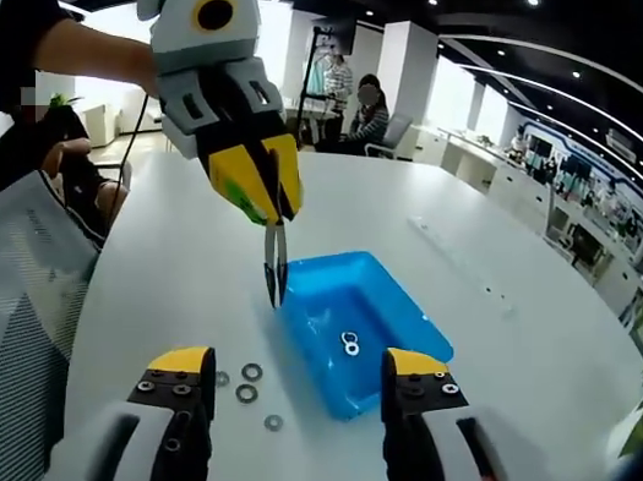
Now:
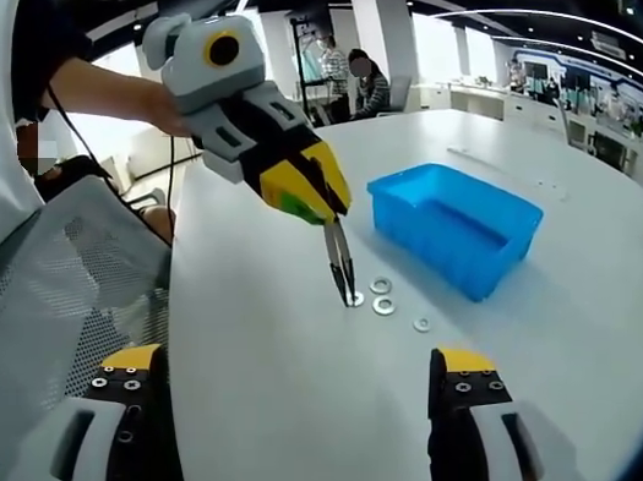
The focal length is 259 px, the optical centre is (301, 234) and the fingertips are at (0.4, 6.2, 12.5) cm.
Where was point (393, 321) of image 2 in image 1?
[250, 410]
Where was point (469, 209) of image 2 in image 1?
[384, 311]
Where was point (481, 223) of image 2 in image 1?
[391, 330]
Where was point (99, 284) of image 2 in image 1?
[27, 283]
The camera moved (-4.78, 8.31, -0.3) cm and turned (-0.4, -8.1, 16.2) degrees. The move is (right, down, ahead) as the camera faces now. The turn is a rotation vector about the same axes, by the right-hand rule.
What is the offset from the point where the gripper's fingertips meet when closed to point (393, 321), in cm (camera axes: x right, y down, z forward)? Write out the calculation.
Match in image 1: (250, 410)
Lens distortion: too large to triangulate
Depth by eye ≈ 18.3 cm
Right of the camera ≈ 7.1 cm
Down from the camera ≈ 6.7 cm
From the fingertips = (right, down, depth) - fingertips = (7.1, 6.7, 18.3) - (0.4, 6.2, 12.5) = (6.7, 0.5, 5.8) cm
Between the fingers? no
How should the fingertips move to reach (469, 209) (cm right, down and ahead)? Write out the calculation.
Match in image 1: (384, 311)
Lens distortion: too large to triangulate
Depth by eye ≈ 26.5 cm
Right of the camera ≈ 20.4 cm
Down from the camera ≈ -3.0 cm
From the fingertips = (right, down, depth) - fingertips = (20.4, -3.0, 26.5) - (0.4, 6.2, 12.5) = (20.0, -9.2, 14.0) cm
Between the fingers? no
